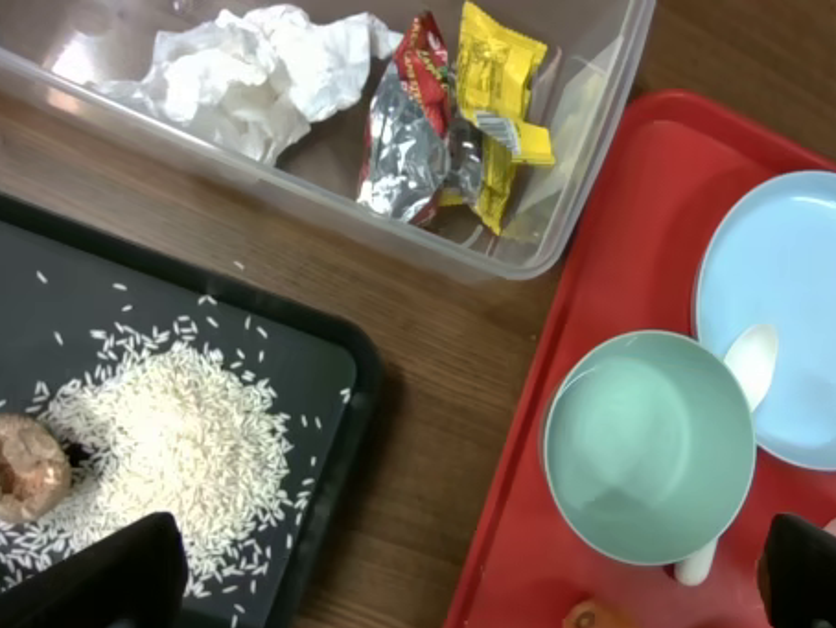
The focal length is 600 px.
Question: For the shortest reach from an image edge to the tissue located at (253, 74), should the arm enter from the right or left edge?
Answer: left

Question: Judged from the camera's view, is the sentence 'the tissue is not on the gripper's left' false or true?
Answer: false

